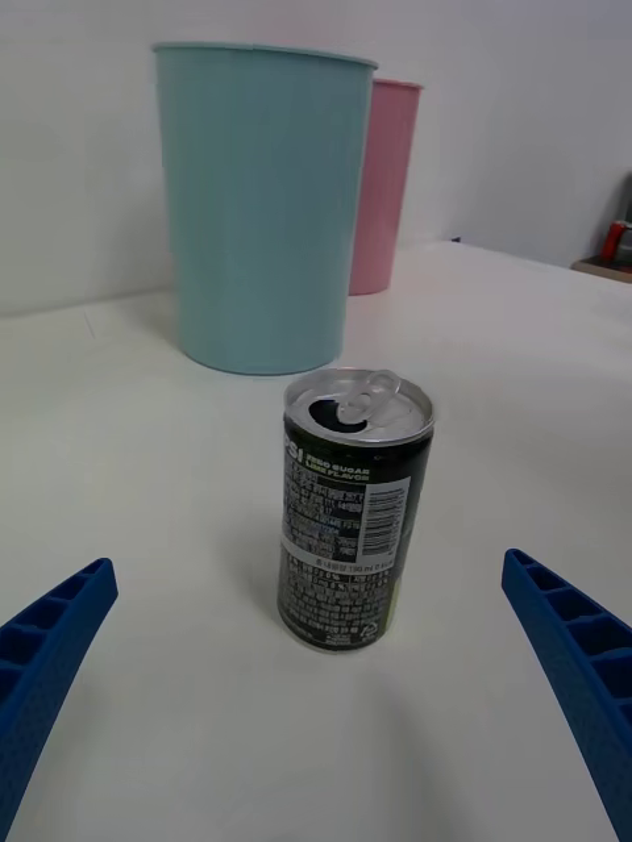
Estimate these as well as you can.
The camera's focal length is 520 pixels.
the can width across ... 4.8cm.
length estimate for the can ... 11.2cm.
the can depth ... 17.1cm.
